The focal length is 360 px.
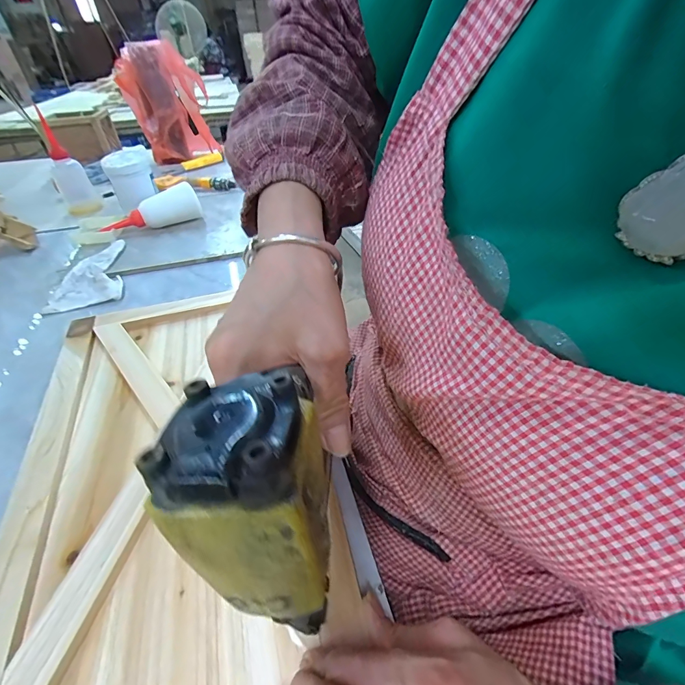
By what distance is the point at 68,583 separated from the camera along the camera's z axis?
0.224 metres

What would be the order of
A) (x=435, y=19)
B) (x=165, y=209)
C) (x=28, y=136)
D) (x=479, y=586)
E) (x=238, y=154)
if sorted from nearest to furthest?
(x=435, y=19)
(x=238, y=154)
(x=479, y=586)
(x=165, y=209)
(x=28, y=136)

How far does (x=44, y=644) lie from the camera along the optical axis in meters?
0.202

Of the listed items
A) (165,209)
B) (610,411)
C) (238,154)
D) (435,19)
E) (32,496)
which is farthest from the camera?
(165,209)

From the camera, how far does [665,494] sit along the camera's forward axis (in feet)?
0.363

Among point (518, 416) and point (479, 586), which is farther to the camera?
point (479, 586)

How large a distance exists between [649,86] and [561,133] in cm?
2.5

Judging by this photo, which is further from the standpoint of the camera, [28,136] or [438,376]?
[28,136]

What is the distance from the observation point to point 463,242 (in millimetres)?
159

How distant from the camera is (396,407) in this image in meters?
0.265

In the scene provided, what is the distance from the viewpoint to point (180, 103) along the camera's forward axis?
0.921 metres

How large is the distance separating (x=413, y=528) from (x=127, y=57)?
118.1cm

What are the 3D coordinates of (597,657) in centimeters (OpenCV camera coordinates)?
(13.6, 16.8, 19.5)

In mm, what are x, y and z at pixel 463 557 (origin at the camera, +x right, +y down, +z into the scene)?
(82, 146, 247)

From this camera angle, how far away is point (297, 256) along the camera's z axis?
17.9 centimetres

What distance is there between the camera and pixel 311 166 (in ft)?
0.672

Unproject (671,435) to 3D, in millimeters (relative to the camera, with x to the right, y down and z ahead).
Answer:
(97, 28, 108)

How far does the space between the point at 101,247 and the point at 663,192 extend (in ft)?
2.343

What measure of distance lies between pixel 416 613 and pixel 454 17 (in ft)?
1.147

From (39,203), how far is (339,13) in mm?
969

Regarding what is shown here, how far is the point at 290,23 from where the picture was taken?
232 mm

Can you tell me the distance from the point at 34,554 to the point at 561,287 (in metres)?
0.342

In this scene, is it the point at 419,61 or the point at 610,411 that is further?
the point at 419,61
